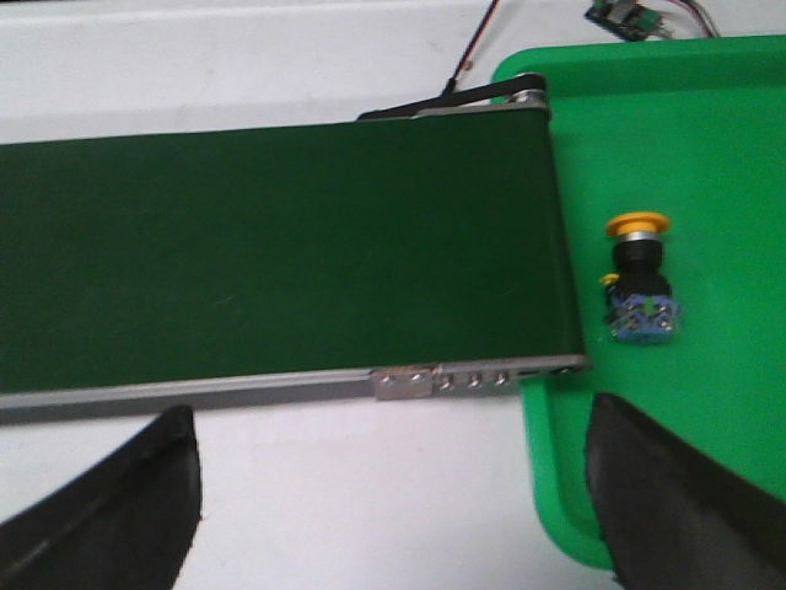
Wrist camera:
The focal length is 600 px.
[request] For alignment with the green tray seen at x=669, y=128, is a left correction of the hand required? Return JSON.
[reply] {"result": false}
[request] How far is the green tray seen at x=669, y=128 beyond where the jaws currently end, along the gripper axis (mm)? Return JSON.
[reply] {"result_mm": 346}
